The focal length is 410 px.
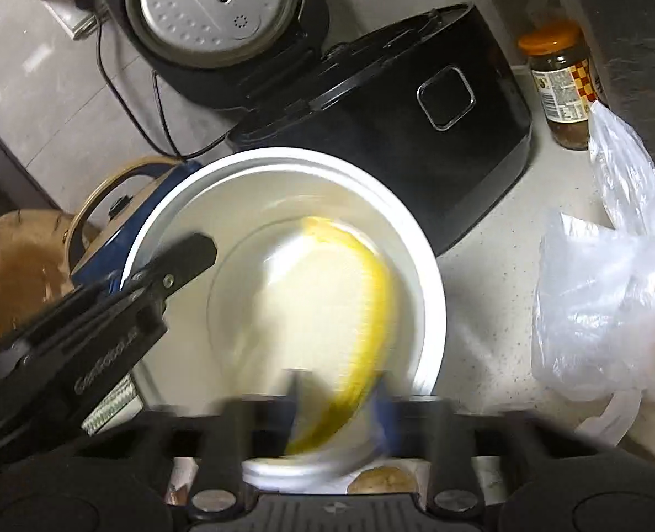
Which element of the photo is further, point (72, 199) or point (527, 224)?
point (72, 199)

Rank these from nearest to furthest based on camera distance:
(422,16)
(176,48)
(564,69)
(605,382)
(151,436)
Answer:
(151,436) → (605,382) → (564,69) → (422,16) → (176,48)

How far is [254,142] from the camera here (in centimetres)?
33.2

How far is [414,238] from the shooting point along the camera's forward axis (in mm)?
146

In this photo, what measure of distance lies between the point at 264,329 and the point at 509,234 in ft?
0.772

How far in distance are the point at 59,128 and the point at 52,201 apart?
11.3 centimetres

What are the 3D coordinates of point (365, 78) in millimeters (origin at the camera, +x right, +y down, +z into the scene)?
(26, -134, 273)

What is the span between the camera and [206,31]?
0.461m

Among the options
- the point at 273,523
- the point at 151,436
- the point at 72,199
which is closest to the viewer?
the point at 273,523

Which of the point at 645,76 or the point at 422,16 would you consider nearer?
the point at 645,76

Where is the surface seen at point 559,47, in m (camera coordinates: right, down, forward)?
(0.199, -0.192, 0.281)

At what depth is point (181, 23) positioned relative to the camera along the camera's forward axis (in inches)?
17.50

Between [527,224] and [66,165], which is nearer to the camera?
[527,224]

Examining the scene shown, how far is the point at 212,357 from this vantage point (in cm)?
18.9

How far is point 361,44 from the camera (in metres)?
0.465

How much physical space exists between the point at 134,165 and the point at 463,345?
1.298ft

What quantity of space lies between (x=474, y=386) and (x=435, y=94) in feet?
0.688

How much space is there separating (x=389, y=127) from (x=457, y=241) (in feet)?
0.422

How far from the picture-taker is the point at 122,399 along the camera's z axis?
0.519 m

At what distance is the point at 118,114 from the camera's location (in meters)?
0.531

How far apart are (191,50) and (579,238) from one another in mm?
494

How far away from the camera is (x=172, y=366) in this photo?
0.183m

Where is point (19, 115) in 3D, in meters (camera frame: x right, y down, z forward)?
(-0.471, -0.235, 0.470)
